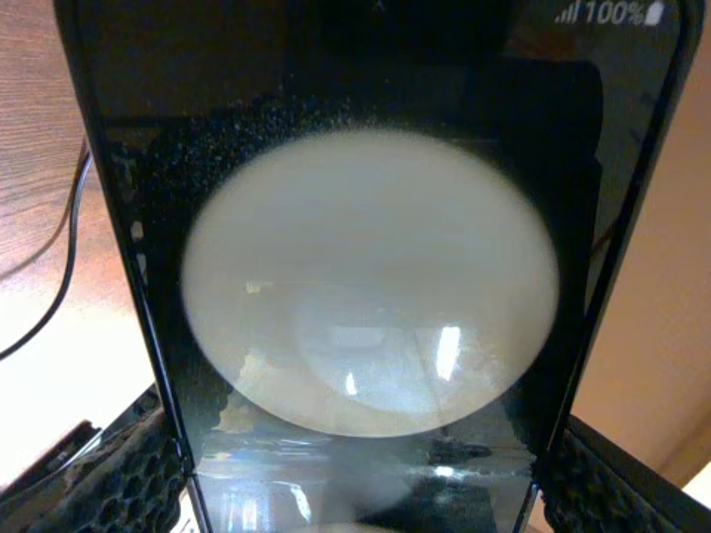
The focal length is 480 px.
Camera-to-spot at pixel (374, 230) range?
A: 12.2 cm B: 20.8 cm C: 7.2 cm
C
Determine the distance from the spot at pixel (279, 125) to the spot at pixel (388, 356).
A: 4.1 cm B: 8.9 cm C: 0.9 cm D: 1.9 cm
A
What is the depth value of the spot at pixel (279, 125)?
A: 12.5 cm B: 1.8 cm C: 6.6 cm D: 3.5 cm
C
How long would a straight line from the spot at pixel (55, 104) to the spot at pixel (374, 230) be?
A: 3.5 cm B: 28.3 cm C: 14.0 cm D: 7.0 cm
B
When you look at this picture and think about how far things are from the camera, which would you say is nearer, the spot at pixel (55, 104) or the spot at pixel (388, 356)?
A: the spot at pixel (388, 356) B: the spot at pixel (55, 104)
A
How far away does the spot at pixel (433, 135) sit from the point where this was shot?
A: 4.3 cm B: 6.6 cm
B
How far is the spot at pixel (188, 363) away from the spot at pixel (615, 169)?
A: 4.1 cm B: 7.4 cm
B
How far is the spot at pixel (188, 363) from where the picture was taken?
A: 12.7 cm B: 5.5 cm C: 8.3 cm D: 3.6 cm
C
